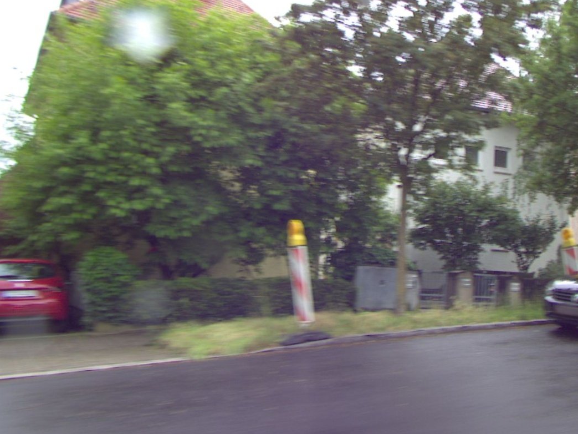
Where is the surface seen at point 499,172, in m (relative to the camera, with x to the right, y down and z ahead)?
(8.62, -1.76, 22.20)

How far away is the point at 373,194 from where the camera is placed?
13.5 m

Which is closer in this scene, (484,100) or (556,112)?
(484,100)

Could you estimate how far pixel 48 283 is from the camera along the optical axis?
10.5 metres

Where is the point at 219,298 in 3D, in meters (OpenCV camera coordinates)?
(-1.45, 1.65, 11.47)

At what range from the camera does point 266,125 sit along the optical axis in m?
11.7

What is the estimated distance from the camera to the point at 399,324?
847 centimetres

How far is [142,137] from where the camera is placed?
10295 millimetres

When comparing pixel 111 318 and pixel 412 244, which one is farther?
pixel 412 244

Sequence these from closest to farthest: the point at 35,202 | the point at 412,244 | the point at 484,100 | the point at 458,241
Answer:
1. the point at 484,100
2. the point at 35,202
3. the point at 458,241
4. the point at 412,244

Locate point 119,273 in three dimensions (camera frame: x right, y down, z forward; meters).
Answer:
(-3.20, 1.02, 10.42)

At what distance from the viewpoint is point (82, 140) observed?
9640mm

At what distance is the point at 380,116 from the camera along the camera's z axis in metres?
9.24

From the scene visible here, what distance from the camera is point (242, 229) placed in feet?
38.0

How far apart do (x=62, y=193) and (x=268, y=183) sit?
3.99 m

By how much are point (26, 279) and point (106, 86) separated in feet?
12.7

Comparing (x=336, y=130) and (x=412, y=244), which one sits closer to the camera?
(x=336, y=130)

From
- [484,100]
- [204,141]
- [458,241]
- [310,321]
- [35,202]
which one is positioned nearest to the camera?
[310,321]

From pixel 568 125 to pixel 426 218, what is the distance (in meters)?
6.11

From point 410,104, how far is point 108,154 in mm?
5670

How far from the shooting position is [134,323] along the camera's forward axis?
10.8m

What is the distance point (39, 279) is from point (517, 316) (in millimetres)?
8717

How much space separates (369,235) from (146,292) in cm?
698
